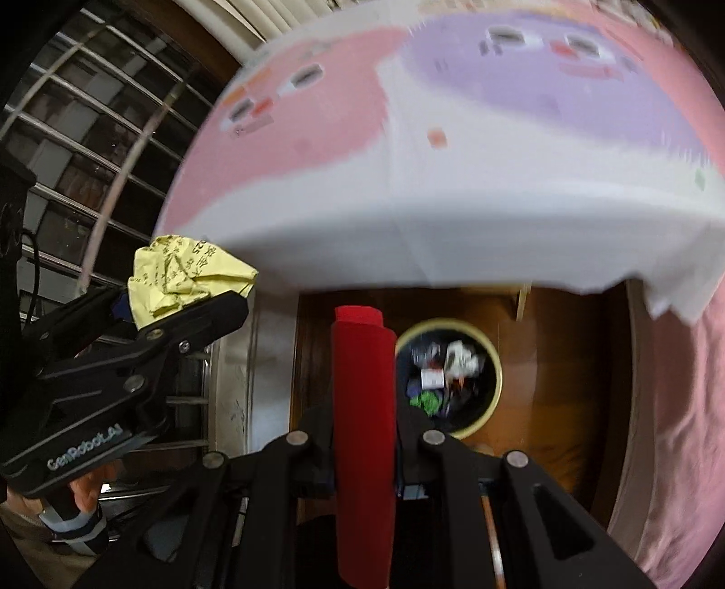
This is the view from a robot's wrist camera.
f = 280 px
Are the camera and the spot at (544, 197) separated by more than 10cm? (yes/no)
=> yes
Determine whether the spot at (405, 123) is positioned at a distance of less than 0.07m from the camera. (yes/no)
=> no
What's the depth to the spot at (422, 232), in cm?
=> The camera is 17.7cm from the spot at (422, 232).
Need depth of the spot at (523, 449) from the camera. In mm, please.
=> Around 610mm.
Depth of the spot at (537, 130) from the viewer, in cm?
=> Somewhere near 13.2cm.
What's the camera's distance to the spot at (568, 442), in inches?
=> It's 21.9in away.
